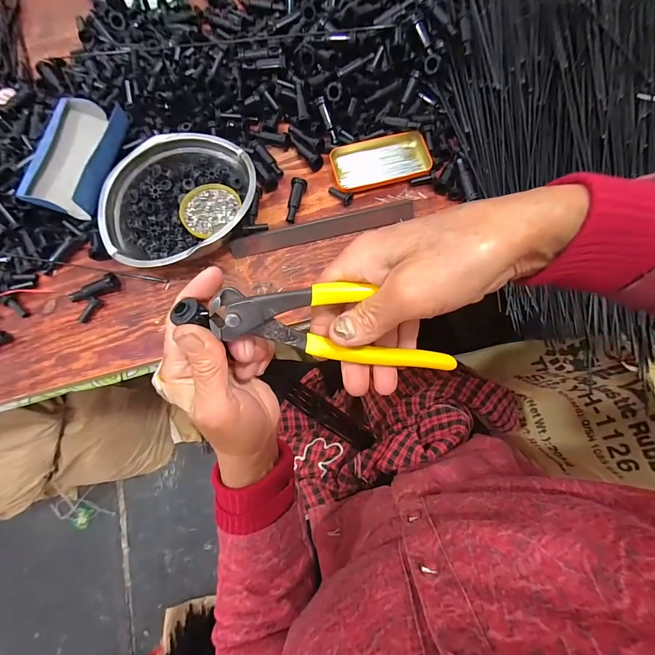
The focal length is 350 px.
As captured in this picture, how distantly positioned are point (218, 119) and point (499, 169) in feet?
1.398

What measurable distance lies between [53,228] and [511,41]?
738 millimetres

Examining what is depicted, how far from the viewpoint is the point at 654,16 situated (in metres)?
0.501

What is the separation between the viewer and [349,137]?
0.550 meters

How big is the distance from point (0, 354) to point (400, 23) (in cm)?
76.2

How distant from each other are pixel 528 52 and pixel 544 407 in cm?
68.8

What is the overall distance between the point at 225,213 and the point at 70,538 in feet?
4.232

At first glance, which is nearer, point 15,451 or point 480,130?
point 480,130

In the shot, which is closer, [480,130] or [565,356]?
[480,130]

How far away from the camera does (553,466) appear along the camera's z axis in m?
0.823

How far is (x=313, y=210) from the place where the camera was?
521mm

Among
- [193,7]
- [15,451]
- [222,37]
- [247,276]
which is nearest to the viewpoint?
[247,276]

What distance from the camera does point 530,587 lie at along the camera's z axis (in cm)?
18.3

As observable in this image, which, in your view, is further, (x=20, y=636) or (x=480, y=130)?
(x=20, y=636)

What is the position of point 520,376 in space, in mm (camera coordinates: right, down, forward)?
(407, 104, 733)

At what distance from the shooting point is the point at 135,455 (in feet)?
3.522

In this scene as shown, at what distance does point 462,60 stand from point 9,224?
2.349ft

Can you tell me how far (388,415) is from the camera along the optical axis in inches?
22.90

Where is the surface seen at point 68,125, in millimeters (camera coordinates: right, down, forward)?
(-379, -296, 508)

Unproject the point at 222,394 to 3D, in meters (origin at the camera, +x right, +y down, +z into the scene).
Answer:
(-0.064, 0.041, 0.212)

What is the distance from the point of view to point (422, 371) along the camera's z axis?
63.9cm

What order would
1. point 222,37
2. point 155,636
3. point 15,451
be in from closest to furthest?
point 222,37, point 15,451, point 155,636

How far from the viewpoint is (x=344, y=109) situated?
1.750 ft
